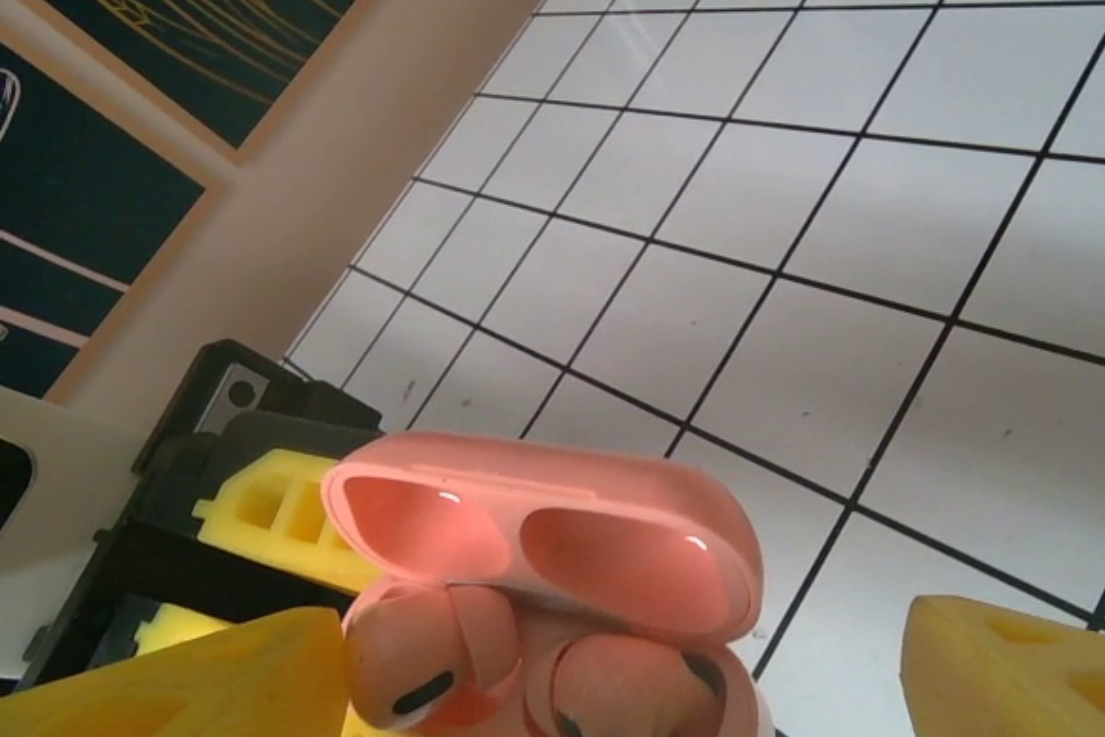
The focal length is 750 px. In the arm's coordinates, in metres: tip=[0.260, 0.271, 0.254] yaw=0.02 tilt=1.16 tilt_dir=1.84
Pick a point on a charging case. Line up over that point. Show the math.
Charging case: pixel (641, 557)
Going straight down, the gripper lands at: (622, 642)
Error right in the picture: about 0.007 m
Error up in the picture: about 0.007 m
Picture right, in the arm's axes = (cos(yaw), sin(yaw)) = (cos(0.02), sin(0.02)) = (1.000, 0.020)
Picture up, in the arm's axes = (-sin(yaw), cos(yaw)) = (-0.020, 1.000)
Move = error right * picture right + error up * picture up = 0.007 * (1.000, 0.020) + 0.007 * (-0.020, 1.000) = (0.007, 0.007) m
Goal = tip + move = (0.260, 0.271) + (0.007, 0.007) = (0.267, 0.278) m
Length of the move = sqrt(0.007^2 + 0.007^2) = 0.010 m
Lined up before the move (within 0.02 m)? 0.010 < 0.02, so yes
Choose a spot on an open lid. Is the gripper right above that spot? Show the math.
Open lid: pixel (552, 539)
Going straight down, the gripper lands at: (622, 642)
Error right in the picture: about -0.002 m
Error up in the picture: about 0.009 m
Picture right, in the arm's axes = (cos(yaw), sin(yaw)) = (cos(0.02), sin(0.02)) = (1.000, 0.020)
Picture up, in the arm's axes = (-sin(yaw), cos(yaw)) = (-0.020, 1.000)
Move = error right * picture right + error up * picture up = -0.002 * (1.000, 0.020) + 0.009 * (-0.020, 1.000) = (-0.002, 0.009) m
Goal = tip + move = (0.260, 0.271) + (-0.002, 0.009) = (0.258, 0.280) m
Length of the move = sqrt((-0.002)^2 + 0.009^2) = 0.009 m
Lined up (within 0.02 m)? 0.009 < 0.02, so yes
